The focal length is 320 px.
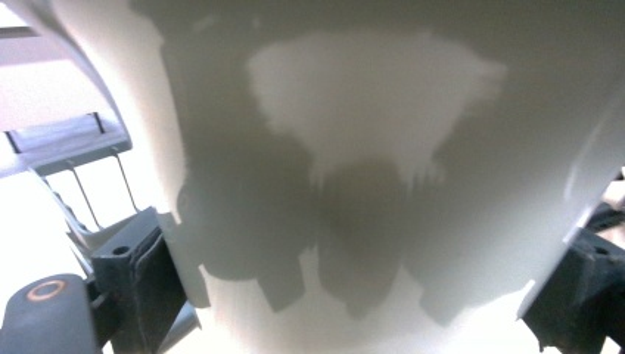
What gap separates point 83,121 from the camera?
218.4cm

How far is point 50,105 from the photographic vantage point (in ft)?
4.403

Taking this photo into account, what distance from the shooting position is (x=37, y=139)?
6.313ft

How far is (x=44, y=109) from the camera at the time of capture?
1.334 m

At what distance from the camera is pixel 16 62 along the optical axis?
1.209 metres

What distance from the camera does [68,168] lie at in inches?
8.24

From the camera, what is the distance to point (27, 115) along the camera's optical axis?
4.249 feet

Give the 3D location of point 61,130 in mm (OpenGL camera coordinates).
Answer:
(-1623, 302, -2047)

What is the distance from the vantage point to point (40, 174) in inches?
7.72

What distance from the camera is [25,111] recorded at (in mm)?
1286
